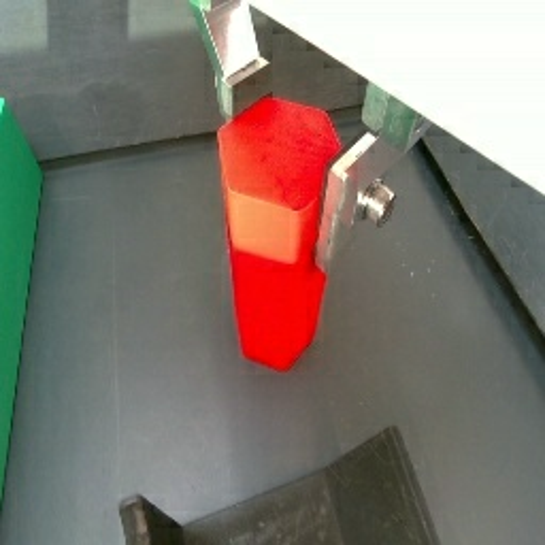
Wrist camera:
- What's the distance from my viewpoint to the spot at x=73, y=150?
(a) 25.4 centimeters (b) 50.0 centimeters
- a
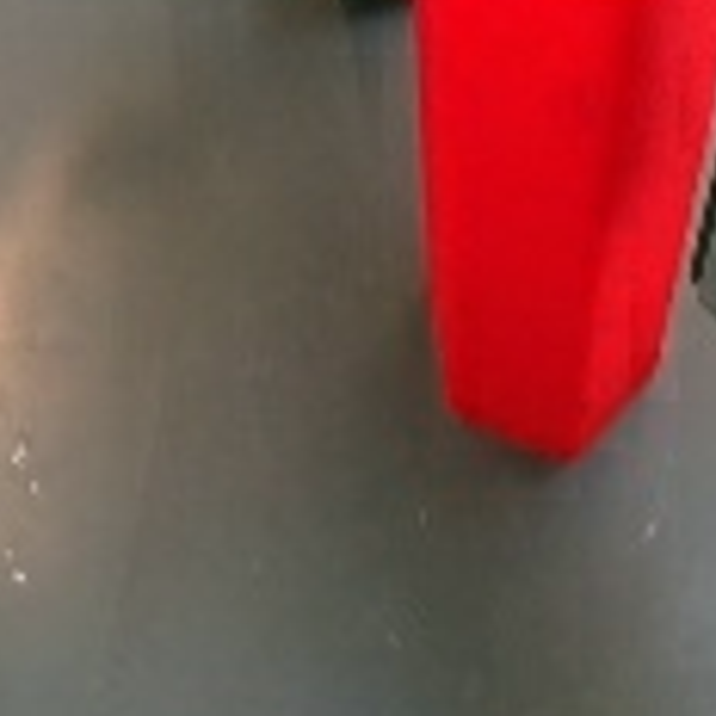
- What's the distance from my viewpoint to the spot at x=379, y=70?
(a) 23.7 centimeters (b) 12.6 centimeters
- a
